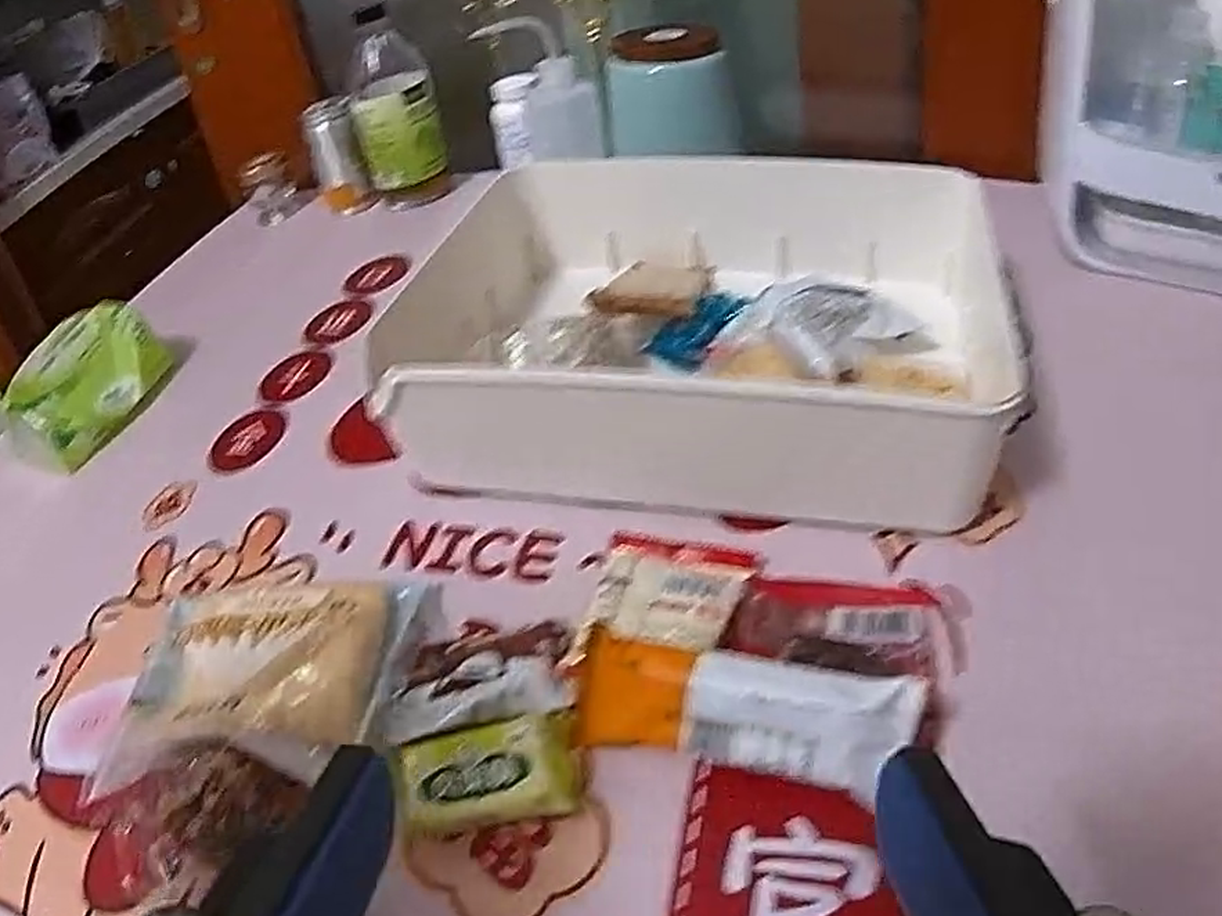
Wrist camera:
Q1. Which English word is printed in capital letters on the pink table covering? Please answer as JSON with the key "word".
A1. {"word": "NICE"}

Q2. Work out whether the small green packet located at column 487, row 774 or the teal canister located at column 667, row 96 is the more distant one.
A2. The teal canister

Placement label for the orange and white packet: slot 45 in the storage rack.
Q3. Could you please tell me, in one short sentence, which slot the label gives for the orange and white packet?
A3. The label gives slot 45.

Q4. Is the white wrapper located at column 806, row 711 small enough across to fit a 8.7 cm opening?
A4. Yes

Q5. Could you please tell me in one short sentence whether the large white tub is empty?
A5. No, there are several items inside it.

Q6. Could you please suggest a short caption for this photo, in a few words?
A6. Packaged snacks and a white bin

